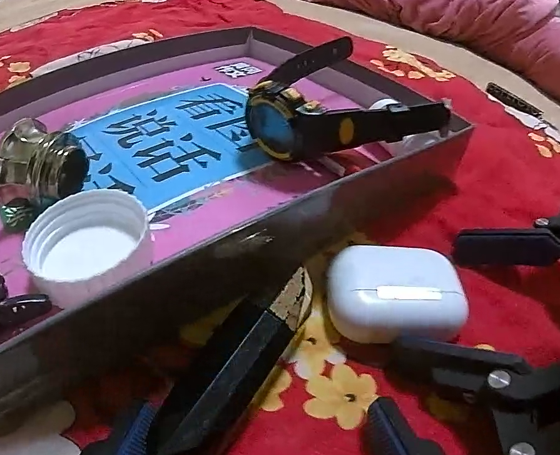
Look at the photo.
| closer: the surface at x=215, y=275 or the black-and-yellow watch seen at x=301, y=129 | surface at x=215, y=275 |
| the white lid seen at x=88, y=248 distance from the metal cap seen at x=38, y=167 (inches) | 1.8 |
| the white lid seen at x=88, y=248 camera distance (inches) | 5.3 |
| range the grey tray seen at x=207, y=305 to the black-and-yellow watch seen at x=301, y=129 (inches) | 3.6 |
| lens-to-white earbud case seen at x=395, y=292 distance (inches) | 5.3 |
